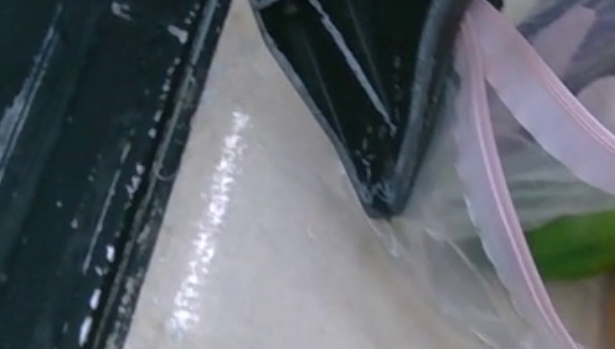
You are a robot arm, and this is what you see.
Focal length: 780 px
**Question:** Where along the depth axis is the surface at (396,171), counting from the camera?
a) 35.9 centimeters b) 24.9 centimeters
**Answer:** b

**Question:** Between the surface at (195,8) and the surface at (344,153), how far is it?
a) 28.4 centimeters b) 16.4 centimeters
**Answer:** b

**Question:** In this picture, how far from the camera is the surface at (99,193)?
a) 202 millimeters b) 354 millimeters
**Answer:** b

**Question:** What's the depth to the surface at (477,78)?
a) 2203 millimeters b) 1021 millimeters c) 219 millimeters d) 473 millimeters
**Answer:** c

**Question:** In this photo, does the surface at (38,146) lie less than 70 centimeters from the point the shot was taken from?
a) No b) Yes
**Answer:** b

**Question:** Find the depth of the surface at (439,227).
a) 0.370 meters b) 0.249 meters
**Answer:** b

